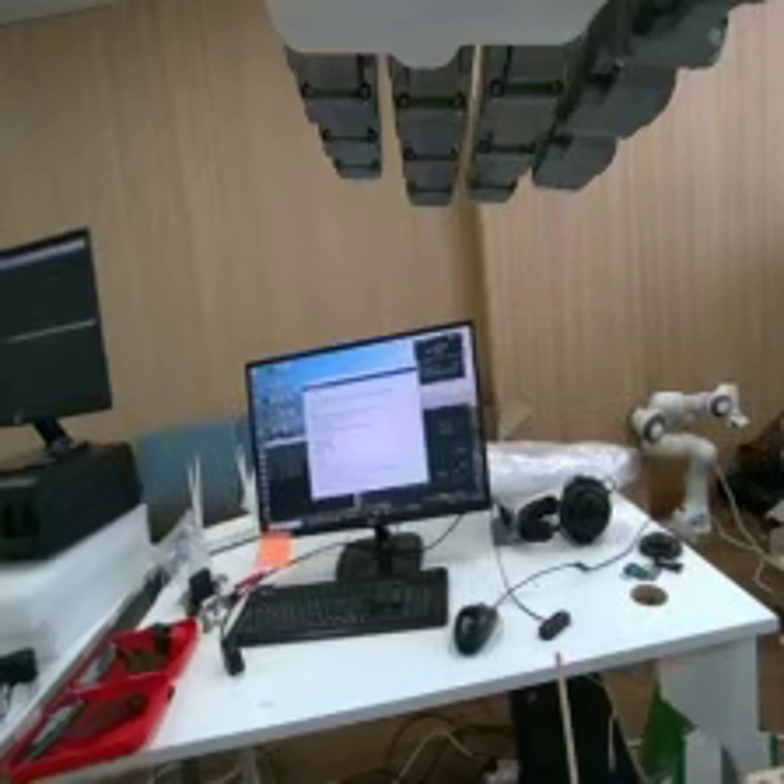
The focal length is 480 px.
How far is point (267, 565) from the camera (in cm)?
108.7
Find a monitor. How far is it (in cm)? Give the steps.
Position in the image: (369, 428)
Endpoints: (255, 466), (485, 438)
Apparent size = √((485 − 255)² + (466 − 438)²) = 232 px
Actual size ≈ 53.2 cm
Distance = focal length × actual size / apparent size = 480 × 53.2 / 232 = 110.1 cm
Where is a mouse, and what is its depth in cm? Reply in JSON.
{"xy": [474, 628], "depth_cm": 81.1}
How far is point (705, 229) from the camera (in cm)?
262.1
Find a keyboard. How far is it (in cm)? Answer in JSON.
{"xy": [344, 607], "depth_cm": 96.3}
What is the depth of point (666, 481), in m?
2.786
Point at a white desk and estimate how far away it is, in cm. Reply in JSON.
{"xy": [523, 603], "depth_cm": 90.0}
